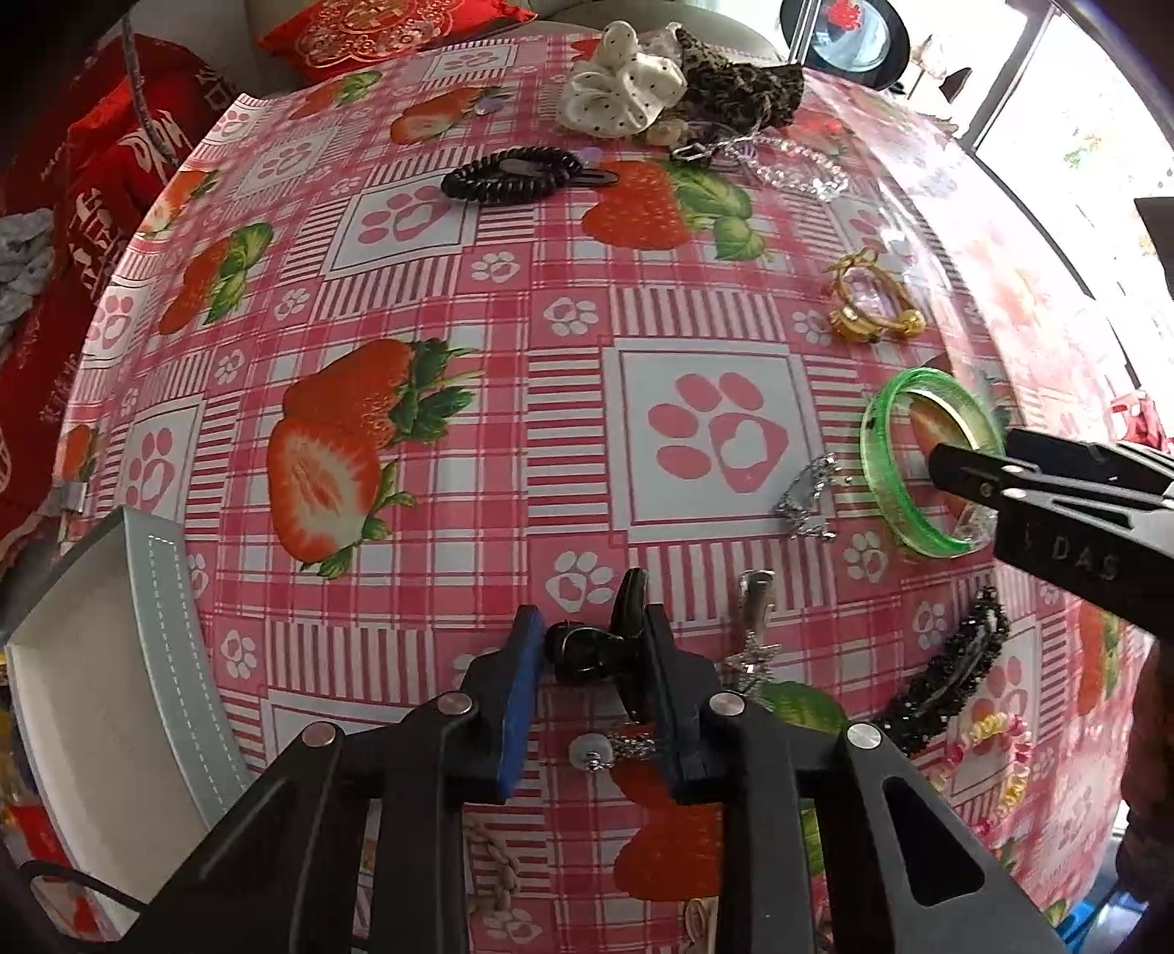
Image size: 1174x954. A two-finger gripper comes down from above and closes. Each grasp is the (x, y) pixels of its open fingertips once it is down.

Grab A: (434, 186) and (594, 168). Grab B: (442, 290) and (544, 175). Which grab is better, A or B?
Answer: A

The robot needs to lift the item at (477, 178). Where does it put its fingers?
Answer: [[432, 184], [601, 179]]

